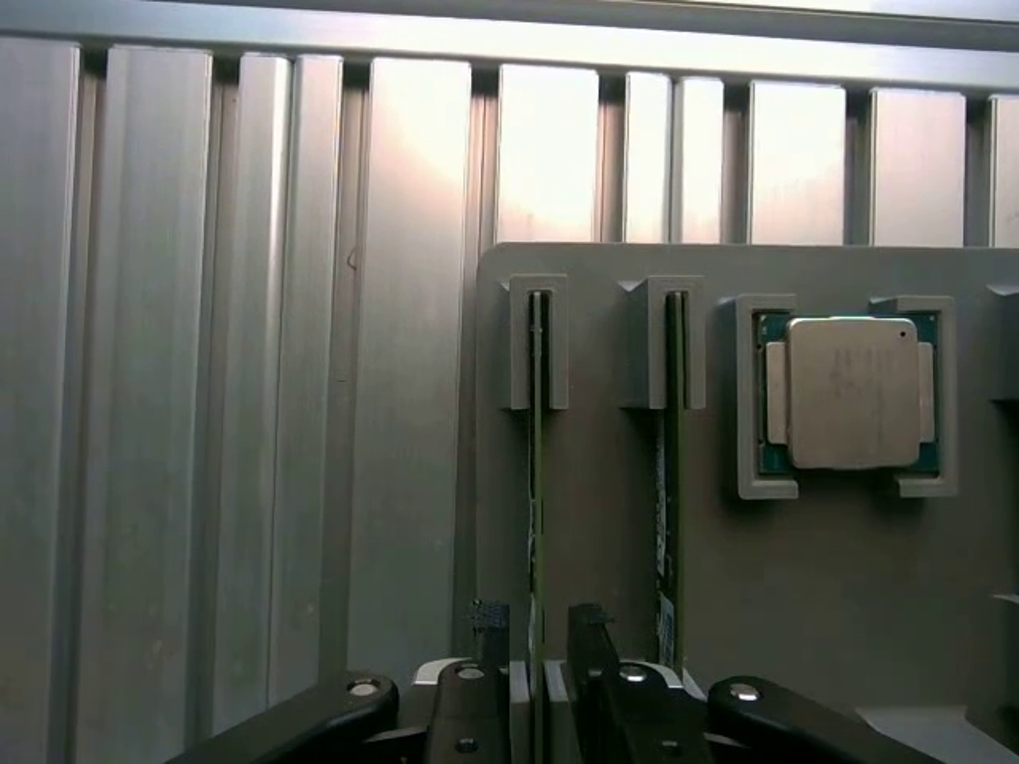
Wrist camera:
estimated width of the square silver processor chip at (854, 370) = 3.8 centimeters
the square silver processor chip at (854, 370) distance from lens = 17.5 centimeters
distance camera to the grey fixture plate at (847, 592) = 18.8 centimeters
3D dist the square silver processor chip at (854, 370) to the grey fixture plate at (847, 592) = 6.8 centimeters
